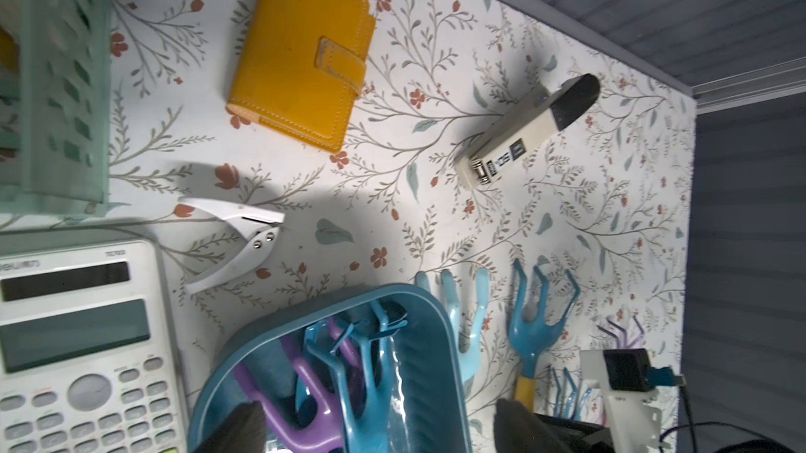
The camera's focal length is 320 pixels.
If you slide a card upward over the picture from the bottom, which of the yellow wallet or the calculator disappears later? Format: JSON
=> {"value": "the yellow wallet"}
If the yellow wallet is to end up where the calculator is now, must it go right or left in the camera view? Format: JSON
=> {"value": "left"}
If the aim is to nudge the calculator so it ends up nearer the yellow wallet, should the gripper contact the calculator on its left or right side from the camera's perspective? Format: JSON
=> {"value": "left"}
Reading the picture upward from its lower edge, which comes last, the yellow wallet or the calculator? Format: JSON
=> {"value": "the yellow wallet"}
